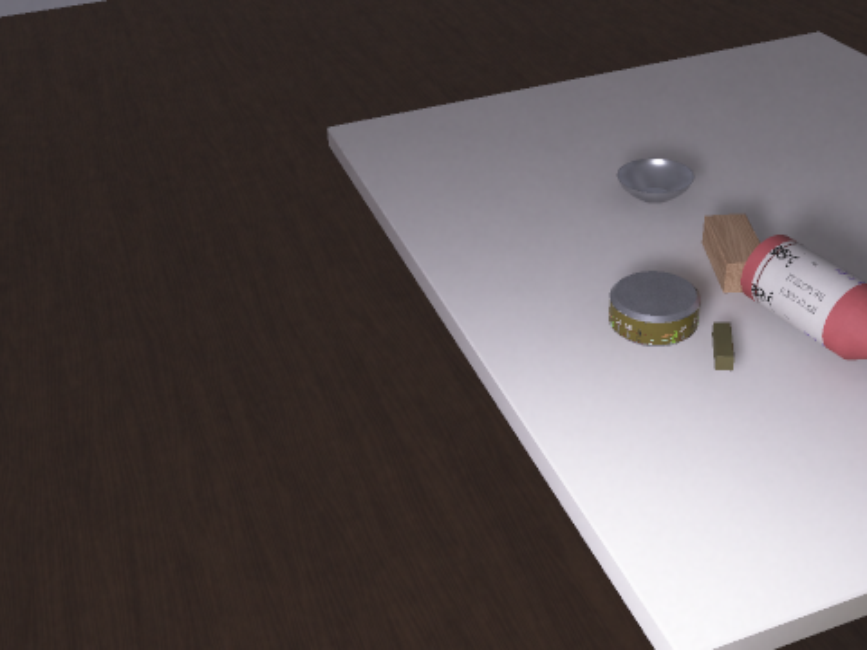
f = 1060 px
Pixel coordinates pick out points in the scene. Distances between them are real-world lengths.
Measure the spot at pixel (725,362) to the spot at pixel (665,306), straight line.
76 mm.
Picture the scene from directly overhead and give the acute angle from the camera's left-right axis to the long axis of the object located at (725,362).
81°.
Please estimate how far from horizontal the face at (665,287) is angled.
0°.
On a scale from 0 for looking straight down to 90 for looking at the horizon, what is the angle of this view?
55°.
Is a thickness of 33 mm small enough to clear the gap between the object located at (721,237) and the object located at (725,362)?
Yes.
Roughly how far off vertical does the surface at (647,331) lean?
0°.
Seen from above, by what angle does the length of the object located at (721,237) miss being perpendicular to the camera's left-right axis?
2°.
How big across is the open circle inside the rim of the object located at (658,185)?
85 mm.
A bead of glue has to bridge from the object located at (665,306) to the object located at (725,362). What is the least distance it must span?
14 mm.
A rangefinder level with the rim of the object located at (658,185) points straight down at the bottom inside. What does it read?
25 mm.
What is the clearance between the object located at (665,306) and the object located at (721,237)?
47 mm.
